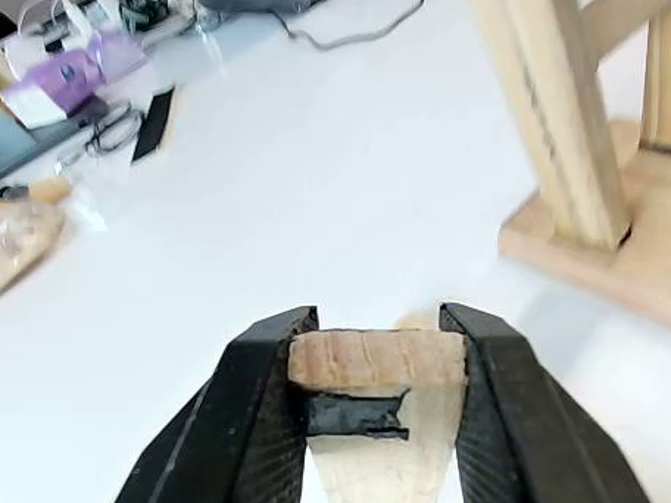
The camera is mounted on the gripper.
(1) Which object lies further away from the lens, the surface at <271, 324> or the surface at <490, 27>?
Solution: The surface at <490, 27>.
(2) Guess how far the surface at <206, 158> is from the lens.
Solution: 0.532 meters.
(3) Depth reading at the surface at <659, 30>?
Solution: 0.238 meters.
